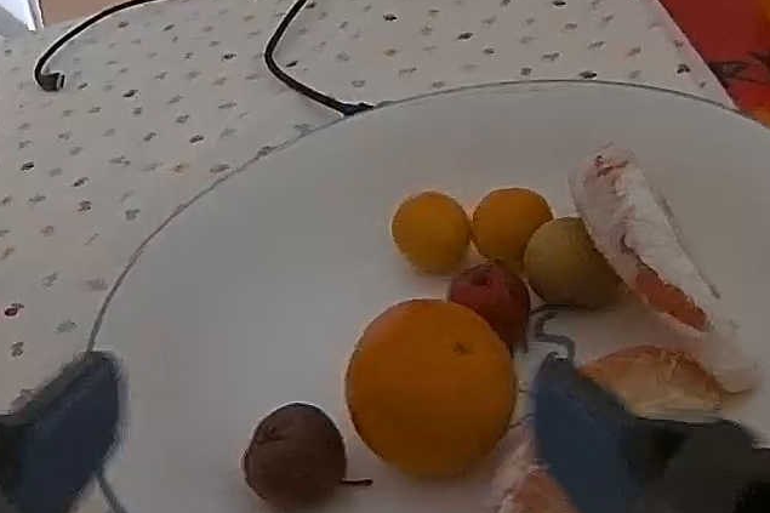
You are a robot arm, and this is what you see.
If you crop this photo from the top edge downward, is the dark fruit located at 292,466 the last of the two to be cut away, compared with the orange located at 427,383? Yes.
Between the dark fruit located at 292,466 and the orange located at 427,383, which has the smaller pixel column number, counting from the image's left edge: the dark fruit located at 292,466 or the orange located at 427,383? The dark fruit.
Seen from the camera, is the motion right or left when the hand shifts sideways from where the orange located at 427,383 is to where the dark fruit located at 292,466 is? Left.
